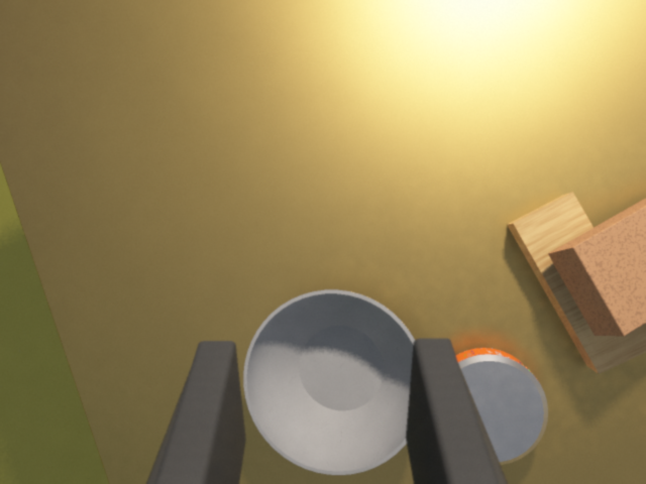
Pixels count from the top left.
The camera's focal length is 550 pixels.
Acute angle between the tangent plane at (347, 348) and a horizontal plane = 0 degrees
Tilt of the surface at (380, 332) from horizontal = 43 degrees
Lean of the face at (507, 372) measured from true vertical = 90 degrees
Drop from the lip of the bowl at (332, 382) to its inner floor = 48 mm
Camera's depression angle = 81 degrees
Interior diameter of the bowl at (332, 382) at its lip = 135 mm
